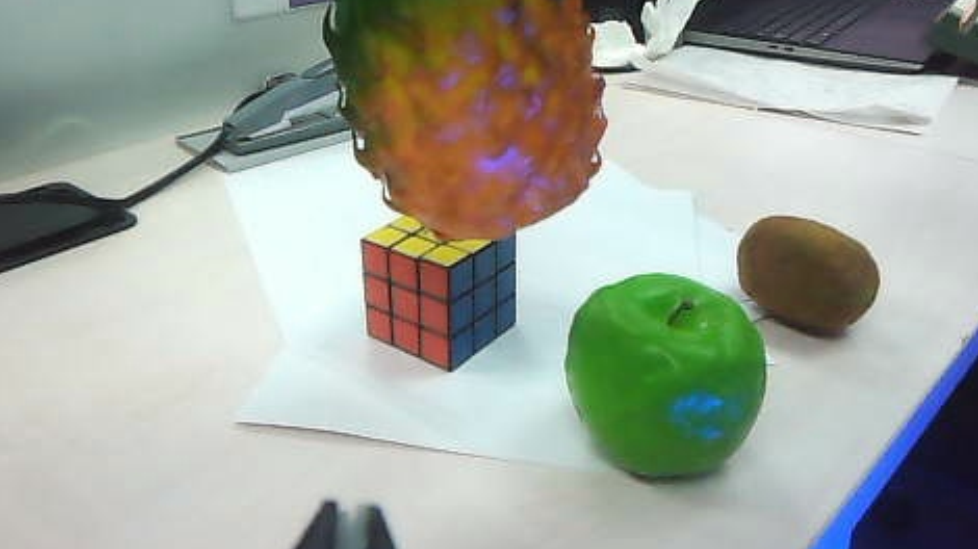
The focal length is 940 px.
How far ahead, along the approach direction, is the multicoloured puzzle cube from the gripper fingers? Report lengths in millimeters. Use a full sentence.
In the pointing direction, the distance still to close between the jaws and the multicoloured puzzle cube is 291 mm.

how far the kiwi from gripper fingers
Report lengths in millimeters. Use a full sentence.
The kiwi is located 432 mm from the end effector's fingertips.

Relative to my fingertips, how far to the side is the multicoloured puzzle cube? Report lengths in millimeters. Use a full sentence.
To be in line with the multicoloured puzzle cube, the fingertips should slide 5 mm right.

